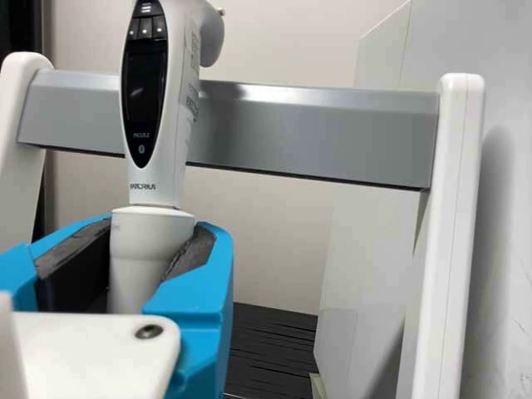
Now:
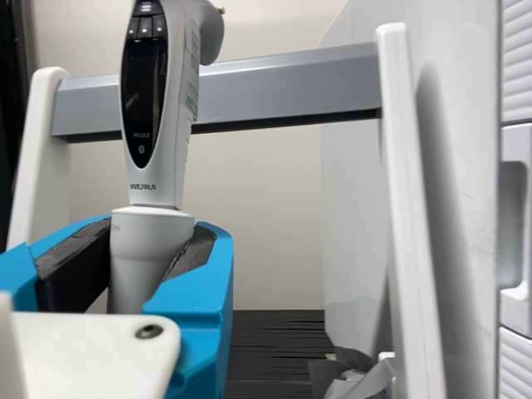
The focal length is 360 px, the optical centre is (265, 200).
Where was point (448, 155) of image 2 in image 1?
[504, 259]
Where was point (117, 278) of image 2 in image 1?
moved
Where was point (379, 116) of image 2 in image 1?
[425, 191]
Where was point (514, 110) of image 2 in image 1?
out of view
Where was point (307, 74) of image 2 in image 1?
[342, 122]
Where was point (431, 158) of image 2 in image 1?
[479, 248]
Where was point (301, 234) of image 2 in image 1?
[304, 229]
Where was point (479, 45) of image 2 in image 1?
out of view
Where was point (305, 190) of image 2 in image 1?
[316, 185]
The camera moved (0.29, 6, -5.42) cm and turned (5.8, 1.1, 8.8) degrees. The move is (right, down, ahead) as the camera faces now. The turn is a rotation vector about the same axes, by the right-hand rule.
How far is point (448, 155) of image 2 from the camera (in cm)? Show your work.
Match in image 1: (504, 259)
Lens distortion: small
Corrected for the turn = (504, 259) rotated by (-5.8, -1.1, -8.8) degrees = (507, 259)
Disparity in y = 259 - 155 = 104 px
Pixels from centre = 259 - 200 = 59 px
Depth = (focal length * move down - pixels from centre * move ahead) / disparity = (360 * 6 - 59 * (-5.42)) / 104 = (2160 - (-319.78)) / 104 = 2479.78 / 104 = 23.8 cm
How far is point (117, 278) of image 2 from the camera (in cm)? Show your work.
Match in image 1: it moved, so can't triangulate
Estimated depth ~ 11.4 cm
